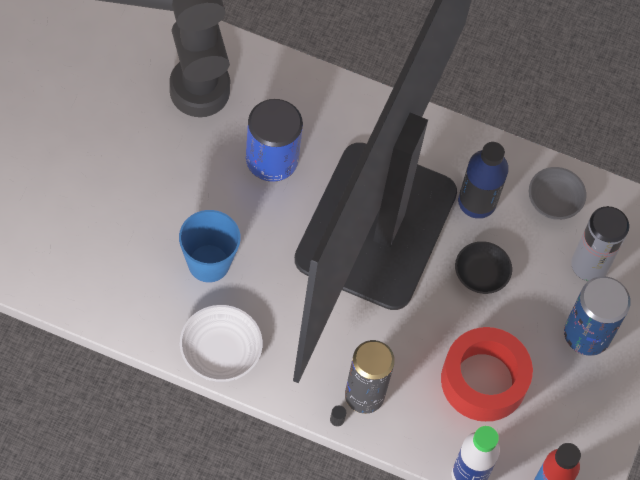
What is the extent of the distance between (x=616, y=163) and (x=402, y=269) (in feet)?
3.715

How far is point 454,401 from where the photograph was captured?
240.3cm

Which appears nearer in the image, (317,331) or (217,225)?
(317,331)

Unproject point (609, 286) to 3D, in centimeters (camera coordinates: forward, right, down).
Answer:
(237.7, 37.6, 6.0)

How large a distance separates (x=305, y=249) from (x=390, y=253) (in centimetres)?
11.6

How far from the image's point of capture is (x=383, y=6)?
3628 mm

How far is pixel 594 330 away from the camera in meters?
2.386

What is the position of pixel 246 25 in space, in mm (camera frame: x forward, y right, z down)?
(3588, -144, -420)

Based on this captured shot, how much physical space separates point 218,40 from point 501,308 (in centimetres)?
52.8

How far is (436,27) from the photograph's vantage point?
220.2 cm

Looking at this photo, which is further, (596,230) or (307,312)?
(596,230)

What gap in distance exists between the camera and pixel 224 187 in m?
2.538

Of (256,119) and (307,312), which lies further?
(256,119)

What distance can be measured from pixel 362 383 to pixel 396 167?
276 millimetres

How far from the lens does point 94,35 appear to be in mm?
2629

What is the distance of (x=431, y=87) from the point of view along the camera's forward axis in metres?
2.451

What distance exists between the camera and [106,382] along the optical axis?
3.250 metres

